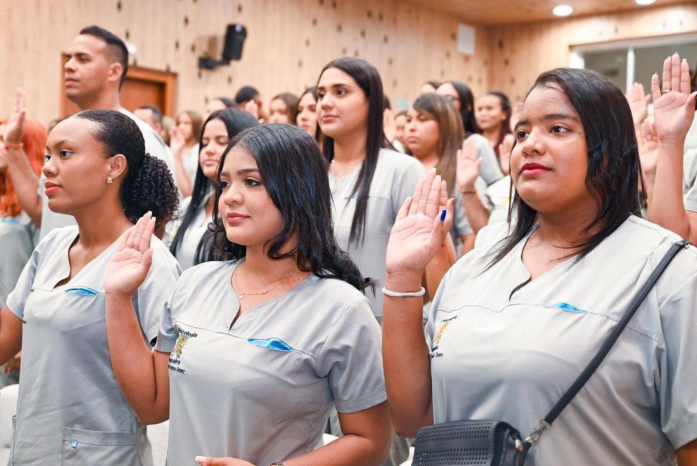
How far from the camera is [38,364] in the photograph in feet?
6.74

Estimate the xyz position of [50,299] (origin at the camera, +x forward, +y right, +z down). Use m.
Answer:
(2.07, -0.80, 0.18)

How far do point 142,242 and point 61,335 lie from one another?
351mm

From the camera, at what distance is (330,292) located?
1.70 meters

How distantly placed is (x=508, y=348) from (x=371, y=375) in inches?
15.5

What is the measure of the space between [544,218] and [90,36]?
2841 millimetres

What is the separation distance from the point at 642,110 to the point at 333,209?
4.81ft

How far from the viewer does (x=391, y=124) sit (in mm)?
5012

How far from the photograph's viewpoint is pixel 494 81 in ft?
38.2

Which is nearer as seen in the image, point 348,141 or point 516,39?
point 348,141

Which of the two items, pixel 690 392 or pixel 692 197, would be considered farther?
pixel 692 197

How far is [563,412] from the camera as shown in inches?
51.3

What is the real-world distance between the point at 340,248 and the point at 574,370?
2.34 feet

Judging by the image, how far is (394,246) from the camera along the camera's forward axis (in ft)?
5.06

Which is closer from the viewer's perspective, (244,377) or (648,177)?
(244,377)

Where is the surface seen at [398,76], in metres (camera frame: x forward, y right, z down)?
(10.33, 0.67, -2.10)

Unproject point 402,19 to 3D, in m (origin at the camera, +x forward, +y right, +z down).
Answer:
(10.32, 0.72, -2.87)

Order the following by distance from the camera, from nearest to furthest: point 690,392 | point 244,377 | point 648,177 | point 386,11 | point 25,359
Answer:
point 690,392 < point 244,377 < point 25,359 < point 648,177 < point 386,11

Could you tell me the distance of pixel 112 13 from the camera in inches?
282

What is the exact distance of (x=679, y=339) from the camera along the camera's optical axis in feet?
4.25

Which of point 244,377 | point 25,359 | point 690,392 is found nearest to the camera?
point 690,392

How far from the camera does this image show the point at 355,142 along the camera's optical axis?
3031mm

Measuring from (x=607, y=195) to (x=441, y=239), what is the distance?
0.33 m
